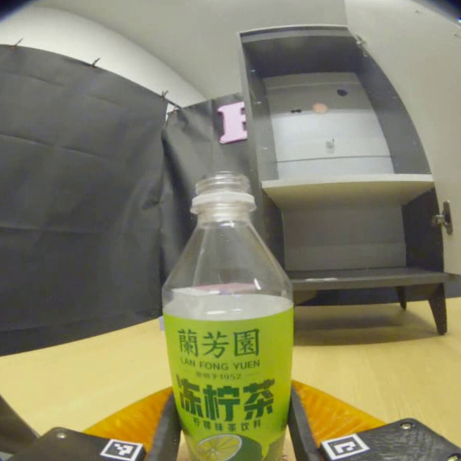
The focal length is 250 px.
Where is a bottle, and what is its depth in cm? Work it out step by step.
Position in the image: (228, 290)
Endpoints: (165, 333), (292, 323)
Apparent size = sqrt((292 - 165)^2 + (333 - 323)^2) = 127 px
Physical size: about 5.6 cm
Depth = focal length * physical size / apparent size = 250 * 5.6 / 127 = 11.0 cm
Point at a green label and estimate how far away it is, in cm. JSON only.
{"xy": [232, 356], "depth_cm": 9.4}
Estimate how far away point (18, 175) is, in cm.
66.4
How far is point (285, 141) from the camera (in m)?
0.750
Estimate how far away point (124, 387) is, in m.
0.291
